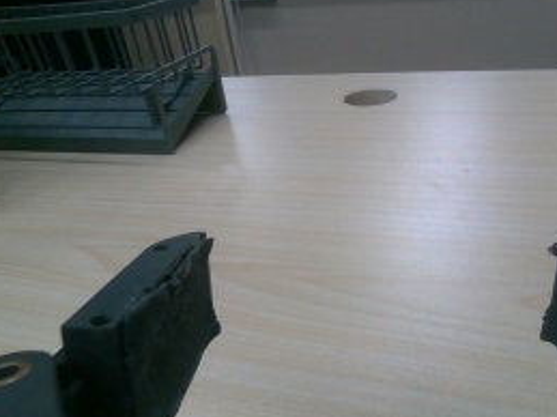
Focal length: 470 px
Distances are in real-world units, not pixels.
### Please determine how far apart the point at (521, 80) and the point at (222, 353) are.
~395 mm

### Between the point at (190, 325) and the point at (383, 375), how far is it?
~104 mm

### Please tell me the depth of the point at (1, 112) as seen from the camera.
~471 mm

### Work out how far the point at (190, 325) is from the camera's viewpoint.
~89 mm

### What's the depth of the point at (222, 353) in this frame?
~191 mm

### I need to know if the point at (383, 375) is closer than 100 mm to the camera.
no

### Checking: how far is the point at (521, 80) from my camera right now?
~429 mm

